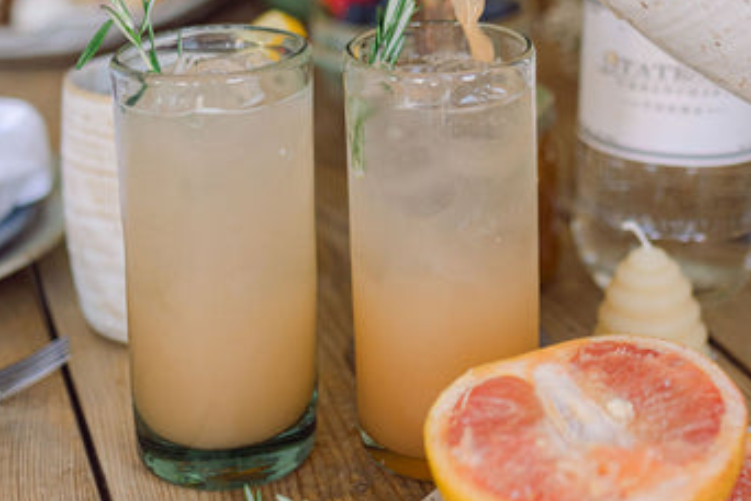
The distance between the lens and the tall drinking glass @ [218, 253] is 761mm.
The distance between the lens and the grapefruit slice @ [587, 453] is 686mm.
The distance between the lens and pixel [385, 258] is 771mm.
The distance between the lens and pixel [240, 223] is 761mm.
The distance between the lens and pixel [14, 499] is 779mm.
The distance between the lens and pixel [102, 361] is 879mm.
